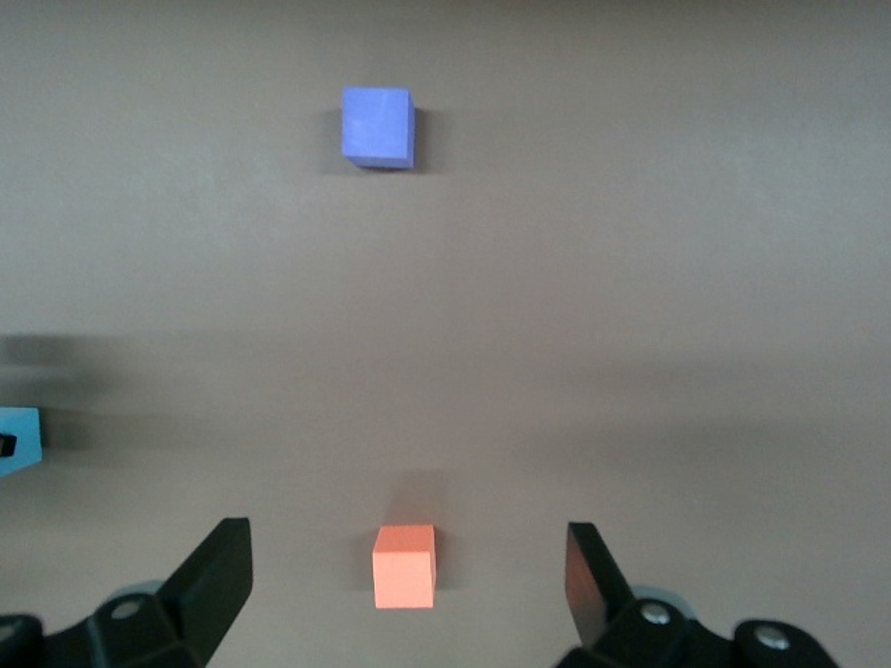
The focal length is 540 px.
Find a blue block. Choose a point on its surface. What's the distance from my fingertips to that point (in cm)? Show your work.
Where the fingertips would meet: pixel (413, 532), depth ≈ 16.4 cm
Blue block: pixel (379, 114), depth ≈ 48.6 cm
Ahead = object depth − fingertip depth = 48.6 − 16.4 = 32.2 cm
Right of the fingertips ≈ -5.2 cm
Down from the fingertips ≈ -26.0 cm
Straight-line distance = √(ahead² + right² + down²) = √(32.2² + (-5.2)² + (-26.0)²) = 41.7 cm
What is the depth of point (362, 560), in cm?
61.5
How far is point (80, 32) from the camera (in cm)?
53.6
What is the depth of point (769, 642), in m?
0.094
